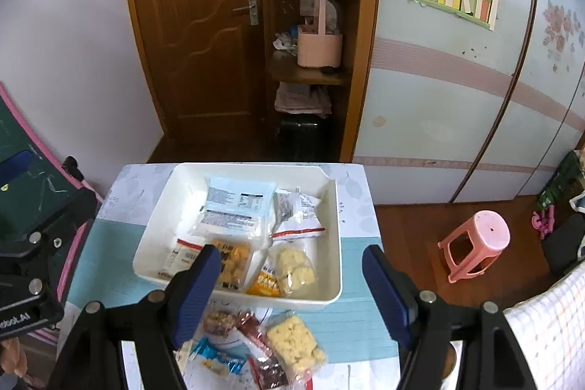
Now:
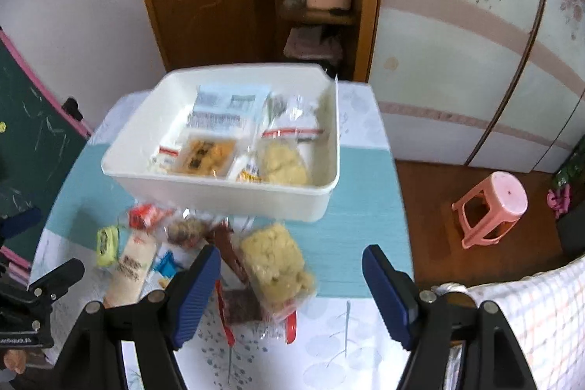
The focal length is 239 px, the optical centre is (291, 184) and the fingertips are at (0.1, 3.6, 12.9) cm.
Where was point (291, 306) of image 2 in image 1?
[308, 373]
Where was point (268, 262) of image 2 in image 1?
[290, 346]
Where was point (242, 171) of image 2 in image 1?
[259, 271]
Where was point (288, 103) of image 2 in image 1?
[294, 207]
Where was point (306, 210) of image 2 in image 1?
[316, 307]
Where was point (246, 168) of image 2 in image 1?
[263, 269]
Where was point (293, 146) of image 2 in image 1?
[301, 249]
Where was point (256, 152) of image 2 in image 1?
[270, 254]
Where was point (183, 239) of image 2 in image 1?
[220, 332]
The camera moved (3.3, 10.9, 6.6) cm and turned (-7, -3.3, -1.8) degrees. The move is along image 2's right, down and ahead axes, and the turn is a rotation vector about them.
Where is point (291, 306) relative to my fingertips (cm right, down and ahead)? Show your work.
Match in image 1: (308, 373)
Lens distortion: too large to triangulate
Depth by eye ≈ 21.1 cm
Right of the camera ≈ 0.0 cm
Down from the camera ≈ 11.9 cm
Offset = (right, down, depth) − fingertips = (0.0, 11.9, 21.1) − (0.1, 3.6, 12.9) = (-0.1, 8.3, 8.2) cm
Between the fingers? no
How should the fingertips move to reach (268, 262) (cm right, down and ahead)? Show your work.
Match in image 1: (290, 346)
Lens distortion: too large to triangulate
Depth by eye ≈ 23.0 cm
Right of the camera ≈ -2.3 cm
Down from the camera ≈ 7.8 cm
Offset = (right, down, depth) − fingertips = (-2.3, 7.8, 23.0) − (0.1, 3.6, 12.9) = (-2.4, 4.2, 10.1) cm
Between the fingers? no
